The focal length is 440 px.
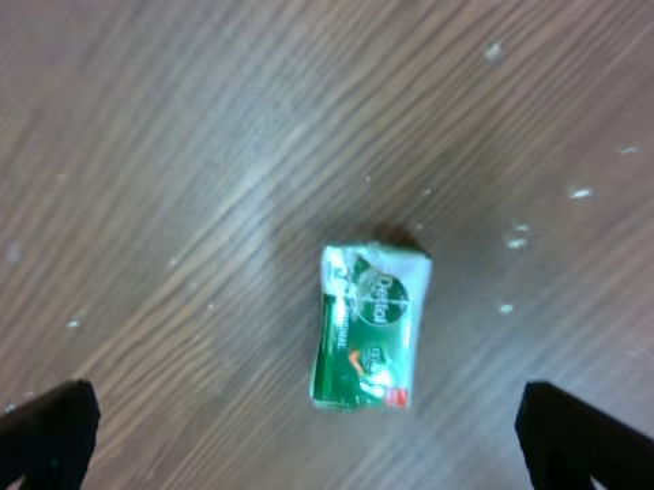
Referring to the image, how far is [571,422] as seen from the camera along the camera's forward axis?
0.078 m

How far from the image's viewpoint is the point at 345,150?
24.8cm

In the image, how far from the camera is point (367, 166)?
0.250 metres

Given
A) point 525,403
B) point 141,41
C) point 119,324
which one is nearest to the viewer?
point 525,403

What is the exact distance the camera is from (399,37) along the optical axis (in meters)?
0.238

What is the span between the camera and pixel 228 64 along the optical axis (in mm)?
241

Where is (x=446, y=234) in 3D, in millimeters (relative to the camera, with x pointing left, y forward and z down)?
(-67, 256, -6)

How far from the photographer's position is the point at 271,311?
0.265m

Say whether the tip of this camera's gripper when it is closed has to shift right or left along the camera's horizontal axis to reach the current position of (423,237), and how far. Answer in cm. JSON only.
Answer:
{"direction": "right", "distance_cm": 6.0}

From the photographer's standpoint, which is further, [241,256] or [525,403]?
[241,256]

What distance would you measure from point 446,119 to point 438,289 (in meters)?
0.096

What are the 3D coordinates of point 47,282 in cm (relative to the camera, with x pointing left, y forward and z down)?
(17.4, 26.4, 2.3)

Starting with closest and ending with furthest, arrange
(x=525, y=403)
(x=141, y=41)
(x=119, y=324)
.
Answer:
(x=525, y=403) → (x=141, y=41) → (x=119, y=324)

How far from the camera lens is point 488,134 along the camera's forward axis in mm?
246

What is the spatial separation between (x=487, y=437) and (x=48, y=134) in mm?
321

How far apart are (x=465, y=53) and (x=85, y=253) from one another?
9.72 inches

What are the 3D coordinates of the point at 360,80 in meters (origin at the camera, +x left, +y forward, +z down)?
(-0.018, 0.242, -0.090)

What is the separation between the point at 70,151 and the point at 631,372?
13.94 inches

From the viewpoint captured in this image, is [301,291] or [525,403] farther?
[301,291]

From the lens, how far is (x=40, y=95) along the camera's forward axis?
245mm

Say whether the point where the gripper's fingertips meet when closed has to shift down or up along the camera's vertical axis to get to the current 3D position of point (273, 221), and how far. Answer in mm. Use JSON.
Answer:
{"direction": "up", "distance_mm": 48}

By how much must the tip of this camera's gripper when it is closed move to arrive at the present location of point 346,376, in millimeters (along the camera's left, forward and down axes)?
(-16, 144, 36)

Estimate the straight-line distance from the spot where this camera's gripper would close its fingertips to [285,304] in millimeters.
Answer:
170

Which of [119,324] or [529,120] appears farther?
[119,324]

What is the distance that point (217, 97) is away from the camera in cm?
24.4

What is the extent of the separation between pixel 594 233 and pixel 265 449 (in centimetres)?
23.5

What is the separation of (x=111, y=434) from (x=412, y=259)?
225 millimetres
